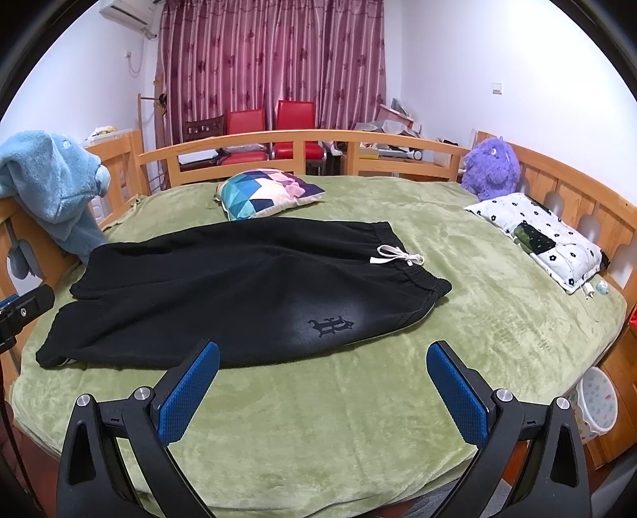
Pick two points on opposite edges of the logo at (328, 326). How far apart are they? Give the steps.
Actual size ≈ 6.9 cm
Edges: (313, 328), (353, 323)
Size in pixels = √((353 − 313)² + (328 − 323)²) = 40 px
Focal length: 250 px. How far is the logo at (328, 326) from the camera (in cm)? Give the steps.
Depth = focal length × actual size ÷ size in pixels = 250 × 6.9 ÷ 40 = 43.1 cm
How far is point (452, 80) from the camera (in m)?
1.302
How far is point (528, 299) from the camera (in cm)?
47.5
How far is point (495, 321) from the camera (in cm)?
42.3
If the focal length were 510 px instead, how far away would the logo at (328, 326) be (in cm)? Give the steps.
Depth = focal length × actual size ÷ size in pixels = 510 × 6.9 ÷ 40 = 88.0 cm
